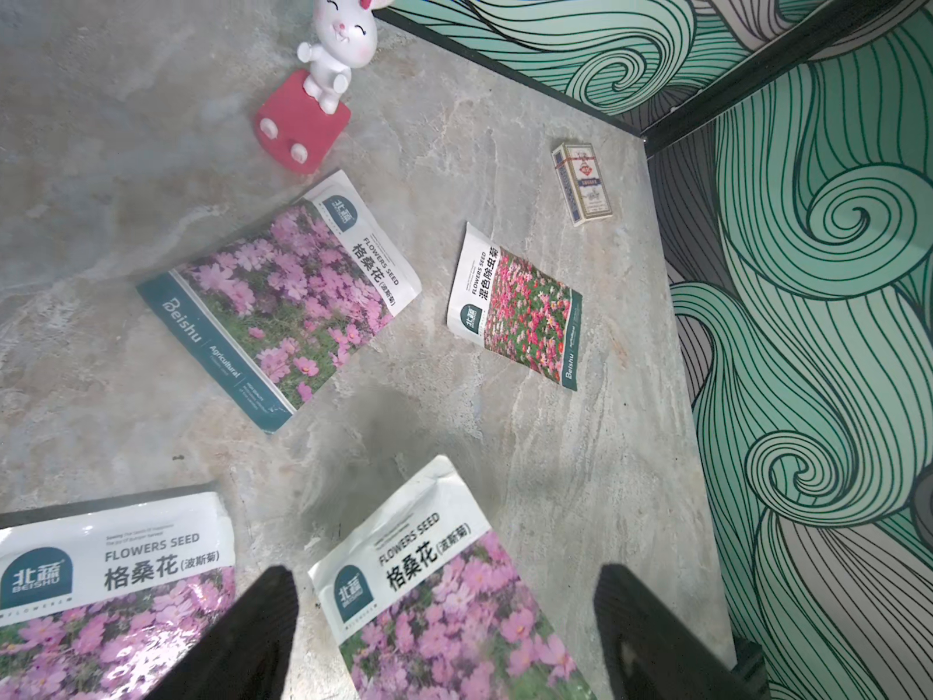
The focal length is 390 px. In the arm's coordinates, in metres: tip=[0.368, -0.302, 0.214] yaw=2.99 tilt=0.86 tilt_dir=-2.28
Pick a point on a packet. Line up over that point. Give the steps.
Packet: at (438, 623)
Spot straight below the gripper: (285, 501)
Error right in the picture: about 0.061 m
Error up in the picture: about -0.051 m
Picture right, in the arm's axes = (cos(yaw), sin(yaw)) = (cos(2.99), sin(2.99)) = (-0.989, 0.151)
Picture up, in the arm's axes = (-sin(yaw), cos(yaw)) = (-0.151, -0.989)
Move = error right * picture right + error up * picture up = 0.061 * (-0.989, 0.151) + (-0.051) * (-0.151, -0.989) = (-0.053, 0.060) m
Goal = tip + move = (0.368, -0.302) + (-0.053, 0.060) = (0.315, -0.242) m
Length of the move = sqrt((-0.053)^2 + 0.060^2) = 0.080 m
Lined up to begin with (within 0.02 m)? 0.080 >= 0.02, so no
